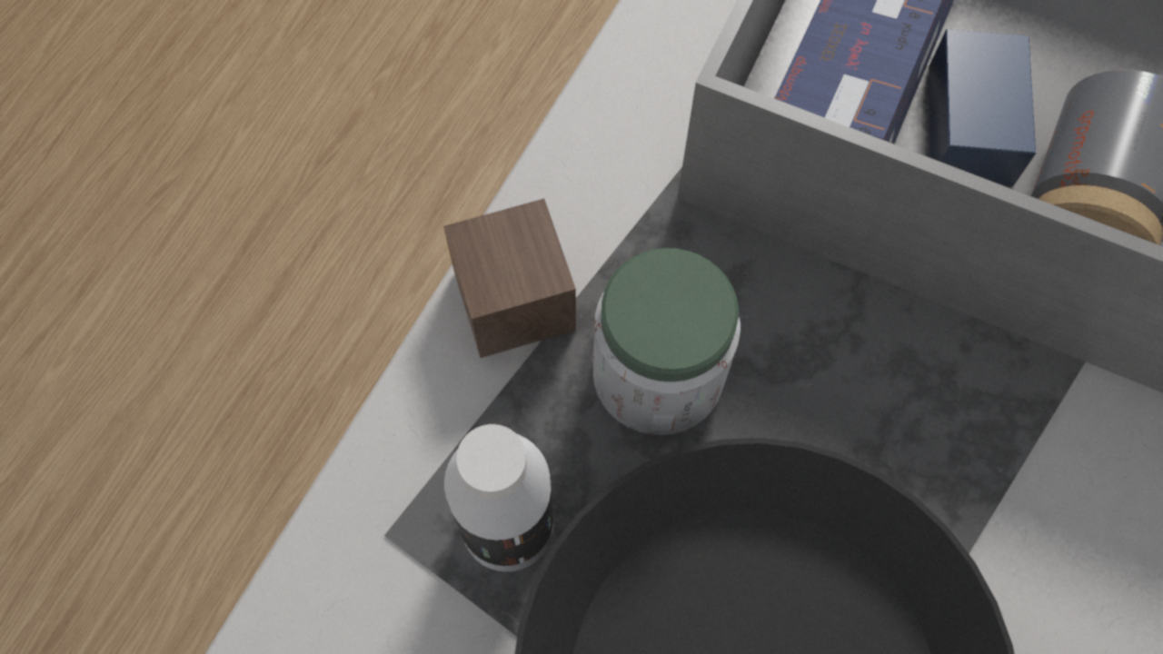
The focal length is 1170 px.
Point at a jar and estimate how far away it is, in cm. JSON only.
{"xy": [1109, 153], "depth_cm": 62.7}
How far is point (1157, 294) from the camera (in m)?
0.578
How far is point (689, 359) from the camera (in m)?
0.559
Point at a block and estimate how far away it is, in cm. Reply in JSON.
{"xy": [982, 104], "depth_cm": 67.8}
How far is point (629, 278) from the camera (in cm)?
57.6
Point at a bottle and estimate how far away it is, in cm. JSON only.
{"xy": [501, 498], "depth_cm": 51.6}
